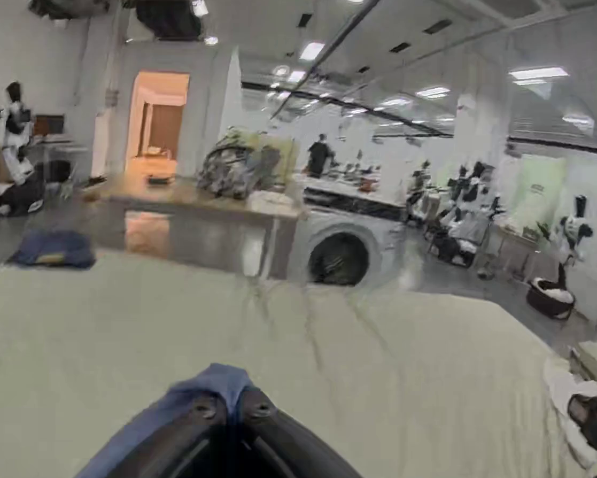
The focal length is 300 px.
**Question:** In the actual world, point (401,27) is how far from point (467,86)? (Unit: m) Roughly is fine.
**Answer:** 2.60 metres

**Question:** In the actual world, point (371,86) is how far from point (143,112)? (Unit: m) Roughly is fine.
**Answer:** 5.87 metres

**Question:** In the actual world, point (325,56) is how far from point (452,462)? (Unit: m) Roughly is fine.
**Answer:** 8.18 metres

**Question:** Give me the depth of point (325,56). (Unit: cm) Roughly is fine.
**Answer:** 691 centimetres

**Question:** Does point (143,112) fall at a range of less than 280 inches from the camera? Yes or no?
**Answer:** Yes

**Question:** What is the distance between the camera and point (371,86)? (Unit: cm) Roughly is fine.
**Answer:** 767 centimetres

